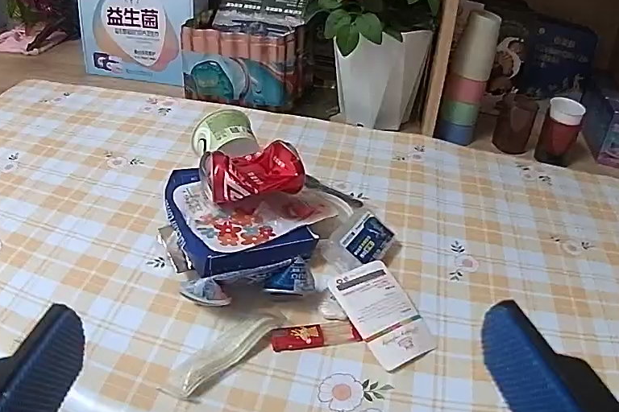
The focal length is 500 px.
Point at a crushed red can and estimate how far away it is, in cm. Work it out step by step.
Pixel: (255, 172)
Edges: (207, 180), (303, 164)
Span in pixels = sqrt((303 - 207)^2 + (180 - 164)^2) = 97 px
True span ≈ 9.9 cm
Distance from the camera = focal length * true span / span in pixels = 500 * 9.9 / 97 = 51.0 cm
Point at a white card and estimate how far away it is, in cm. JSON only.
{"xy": [382, 311], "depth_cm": 44.9}
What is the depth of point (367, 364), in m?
0.421
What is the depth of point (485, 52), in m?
0.725
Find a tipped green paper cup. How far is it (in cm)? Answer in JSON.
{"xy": [221, 130], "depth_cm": 61.6}
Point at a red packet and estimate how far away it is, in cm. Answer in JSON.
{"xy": [313, 338], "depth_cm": 43.3}
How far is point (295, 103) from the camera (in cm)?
88.6
